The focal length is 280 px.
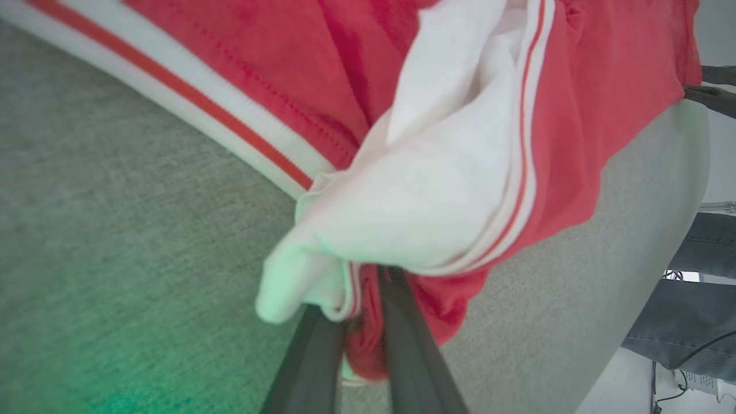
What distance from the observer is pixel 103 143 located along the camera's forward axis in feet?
0.193

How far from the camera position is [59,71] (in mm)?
55

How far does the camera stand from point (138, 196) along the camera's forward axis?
0.205 feet

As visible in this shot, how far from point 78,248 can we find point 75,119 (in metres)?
0.027

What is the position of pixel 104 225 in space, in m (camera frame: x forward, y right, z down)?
(0.059, -0.057, 0.007)

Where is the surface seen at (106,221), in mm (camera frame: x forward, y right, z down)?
(59, -57, 6)

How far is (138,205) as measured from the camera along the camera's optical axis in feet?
0.206

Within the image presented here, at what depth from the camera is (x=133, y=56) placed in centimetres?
6.2

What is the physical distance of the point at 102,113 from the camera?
0.193ft

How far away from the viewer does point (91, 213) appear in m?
0.058

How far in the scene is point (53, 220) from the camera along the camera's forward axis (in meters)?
0.054
